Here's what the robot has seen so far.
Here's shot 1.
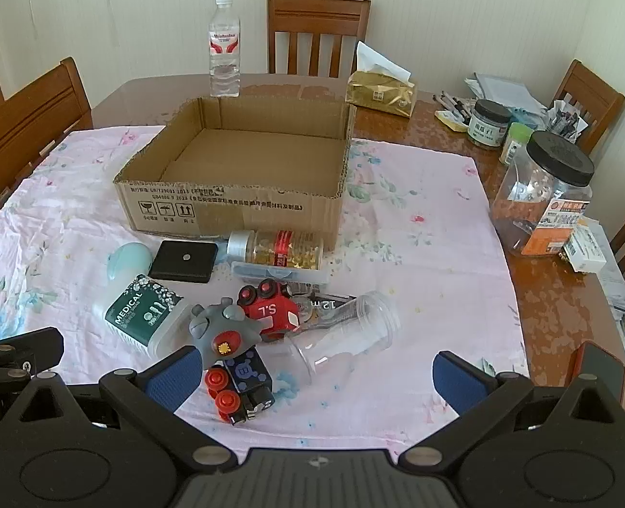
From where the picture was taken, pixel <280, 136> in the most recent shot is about 54 centimeters away.
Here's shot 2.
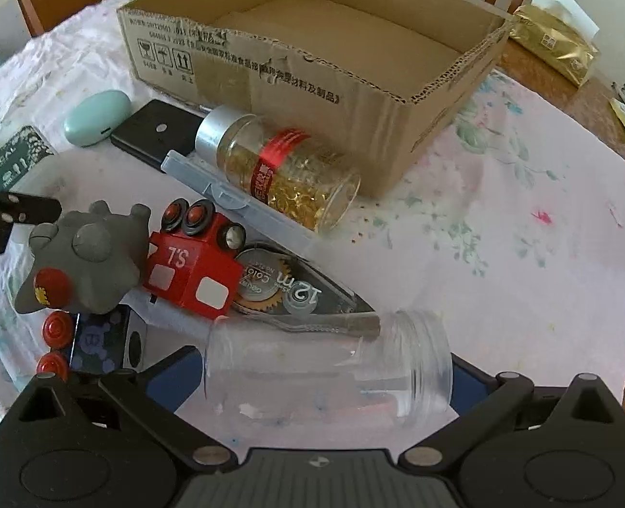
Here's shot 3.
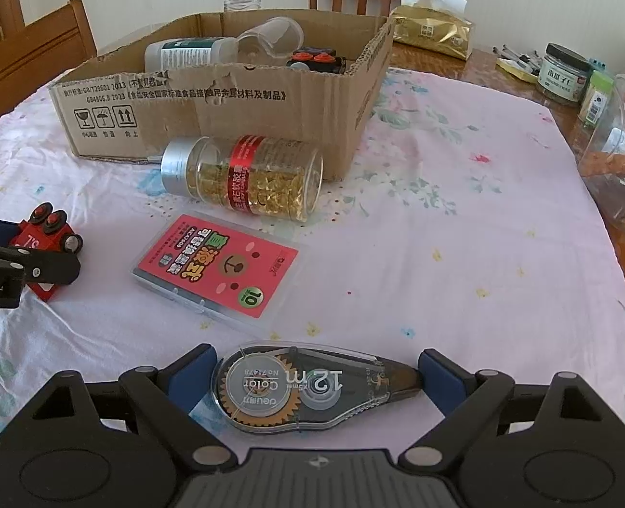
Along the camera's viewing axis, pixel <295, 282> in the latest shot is 18 centimeters out.
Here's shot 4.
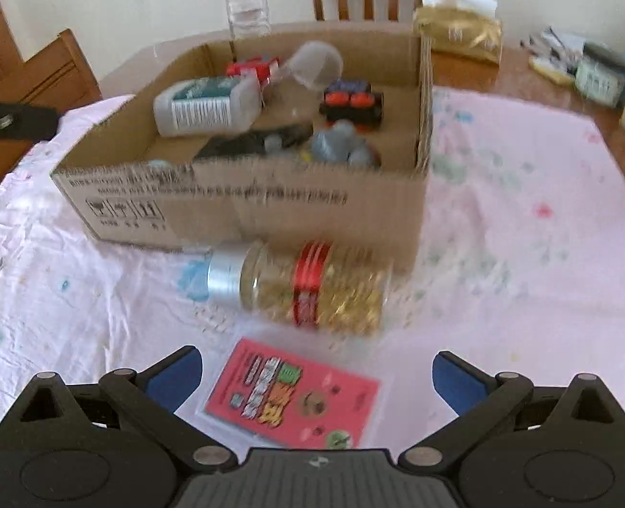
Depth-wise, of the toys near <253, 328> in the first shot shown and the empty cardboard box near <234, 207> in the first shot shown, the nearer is the toys.
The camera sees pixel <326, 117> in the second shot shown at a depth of 18 centimeters.
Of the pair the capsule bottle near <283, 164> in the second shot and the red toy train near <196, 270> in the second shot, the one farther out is the capsule bottle.
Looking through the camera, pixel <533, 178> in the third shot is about 25 centimeters away.
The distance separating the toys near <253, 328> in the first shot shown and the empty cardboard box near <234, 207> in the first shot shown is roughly 14 centimeters.
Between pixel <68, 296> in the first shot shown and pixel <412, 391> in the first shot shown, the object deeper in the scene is pixel <68, 296> in the first shot shown.
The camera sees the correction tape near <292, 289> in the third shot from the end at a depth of 17 centimeters.
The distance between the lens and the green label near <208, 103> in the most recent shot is 27 centimeters.
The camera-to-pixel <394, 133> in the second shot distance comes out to 16 centimeters.
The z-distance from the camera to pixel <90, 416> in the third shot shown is 6 centimeters.
